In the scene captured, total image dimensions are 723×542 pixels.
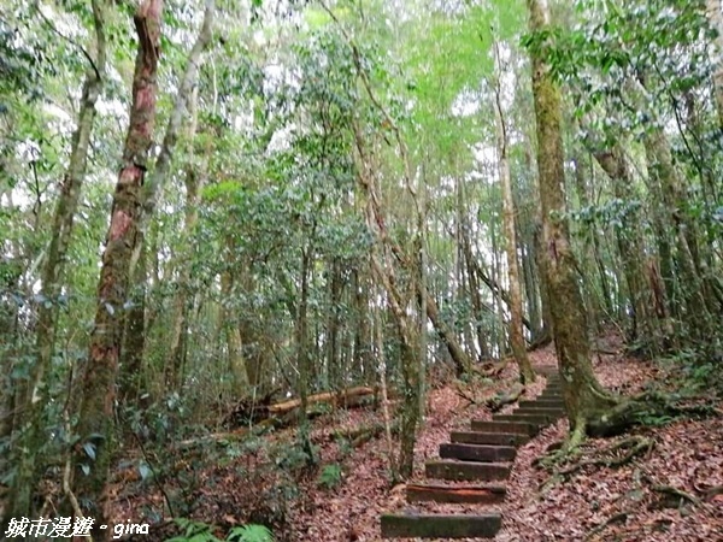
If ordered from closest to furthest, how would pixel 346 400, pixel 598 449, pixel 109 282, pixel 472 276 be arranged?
pixel 109 282 → pixel 598 449 → pixel 346 400 → pixel 472 276

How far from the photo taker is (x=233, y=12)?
8.71 metres

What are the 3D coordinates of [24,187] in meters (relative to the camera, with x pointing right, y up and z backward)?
(-6.05, 1.50, -10.12)

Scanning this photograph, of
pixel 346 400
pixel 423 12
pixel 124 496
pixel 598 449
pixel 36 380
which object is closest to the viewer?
pixel 36 380

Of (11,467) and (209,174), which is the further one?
(209,174)

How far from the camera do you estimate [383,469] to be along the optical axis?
7.15 metres

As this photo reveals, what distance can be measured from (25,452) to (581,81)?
5400mm

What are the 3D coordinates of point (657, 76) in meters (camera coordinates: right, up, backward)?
(2.67, 1.76, -5.09)

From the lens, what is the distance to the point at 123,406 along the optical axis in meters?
6.26

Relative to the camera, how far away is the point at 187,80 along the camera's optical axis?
477cm

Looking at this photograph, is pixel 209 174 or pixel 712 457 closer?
pixel 712 457

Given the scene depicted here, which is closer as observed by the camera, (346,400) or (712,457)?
(712,457)

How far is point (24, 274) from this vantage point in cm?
825

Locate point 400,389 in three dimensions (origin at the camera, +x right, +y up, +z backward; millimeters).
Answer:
(640, -1940, -9211)

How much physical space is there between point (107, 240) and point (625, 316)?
11733 millimetres

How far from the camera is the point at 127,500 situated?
6398mm

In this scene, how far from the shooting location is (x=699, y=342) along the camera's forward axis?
7.75m

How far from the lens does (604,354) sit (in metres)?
12.0

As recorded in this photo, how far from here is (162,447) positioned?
253 inches

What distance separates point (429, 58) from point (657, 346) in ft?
21.4

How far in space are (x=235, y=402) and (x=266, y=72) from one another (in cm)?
574

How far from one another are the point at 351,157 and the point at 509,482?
4.50 meters

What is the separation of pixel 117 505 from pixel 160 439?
934 millimetres
